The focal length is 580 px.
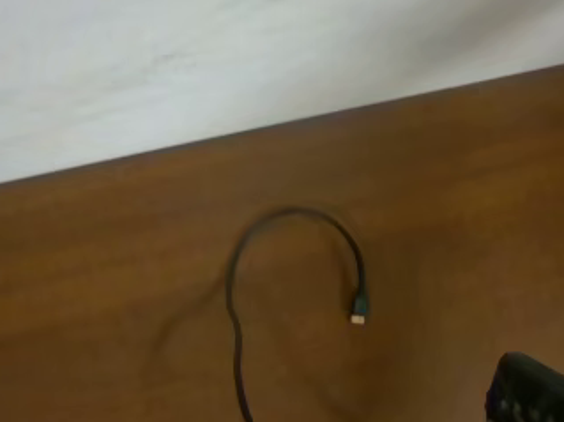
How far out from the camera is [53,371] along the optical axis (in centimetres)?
48.7

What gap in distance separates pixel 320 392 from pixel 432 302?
0.141 m

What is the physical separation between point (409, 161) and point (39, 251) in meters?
0.394

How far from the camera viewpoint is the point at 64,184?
0.561 meters

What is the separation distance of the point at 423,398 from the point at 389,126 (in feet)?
0.945

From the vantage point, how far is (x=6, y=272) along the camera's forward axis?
0.515 m

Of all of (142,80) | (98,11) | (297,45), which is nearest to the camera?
(98,11)

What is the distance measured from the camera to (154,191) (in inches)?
22.61

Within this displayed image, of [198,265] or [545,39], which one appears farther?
[545,39]

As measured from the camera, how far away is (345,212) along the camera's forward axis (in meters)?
0.598

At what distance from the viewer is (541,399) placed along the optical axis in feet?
0.291

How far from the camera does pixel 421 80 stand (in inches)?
25.56

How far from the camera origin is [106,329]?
51.0 cm

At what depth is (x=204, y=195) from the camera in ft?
1.907

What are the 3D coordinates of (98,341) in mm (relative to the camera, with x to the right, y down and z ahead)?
(-164, 116, 504)

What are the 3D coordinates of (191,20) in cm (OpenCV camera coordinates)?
(-7.1, -14.9, 43.5)

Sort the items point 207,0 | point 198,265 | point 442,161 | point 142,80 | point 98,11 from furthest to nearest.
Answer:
1. point 442,161
2. point 198,265
3. point 142,80
4. point 207,0
5. point 98,11

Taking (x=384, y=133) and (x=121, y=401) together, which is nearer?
(x=121, y=401)

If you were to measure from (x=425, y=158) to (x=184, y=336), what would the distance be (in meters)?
0.322

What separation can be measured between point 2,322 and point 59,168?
6.22 inches

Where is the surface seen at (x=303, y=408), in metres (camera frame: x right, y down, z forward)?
(0.017, 0.171, 0.511)

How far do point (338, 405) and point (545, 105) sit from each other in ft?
1.429

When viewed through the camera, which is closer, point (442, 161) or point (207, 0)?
point (207, 0)
